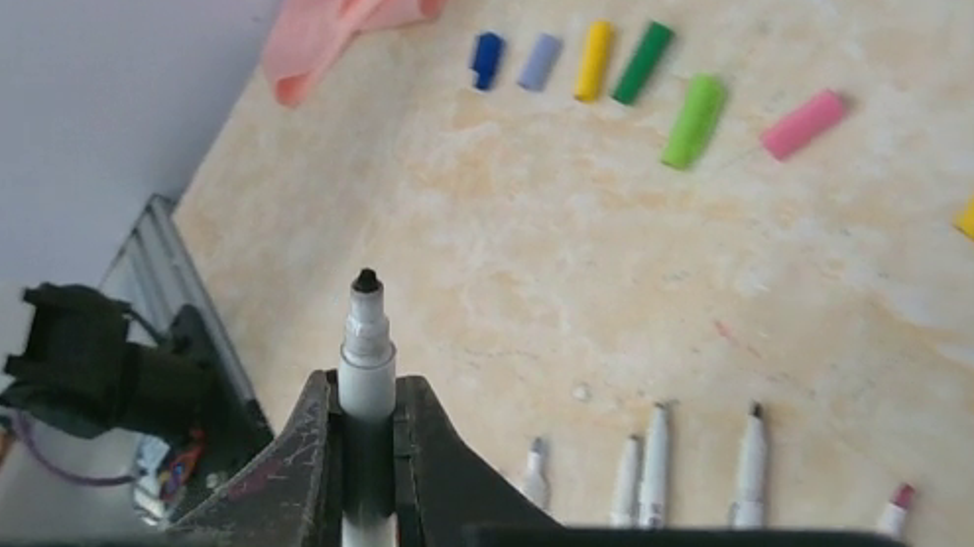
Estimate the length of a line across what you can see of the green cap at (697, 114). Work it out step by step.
True size ≈ 4.2 cm
Opposite edges: (678, 167), (713, 75)
Size in pixels = √((713 − 678)² + (167 − 75)²) = 98 px
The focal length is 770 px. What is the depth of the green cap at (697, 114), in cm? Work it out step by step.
Depth = focal length × true size / size in pixels = 770 × 4.2 / 98 = 33.0 cm
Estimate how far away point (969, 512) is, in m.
0.226
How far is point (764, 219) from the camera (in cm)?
30.3
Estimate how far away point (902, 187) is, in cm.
26.9
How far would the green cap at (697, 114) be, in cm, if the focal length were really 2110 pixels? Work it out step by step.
Depth = focal length × true size / size in pixels = 2110 × 4.2 / 98 = 90.4 cm
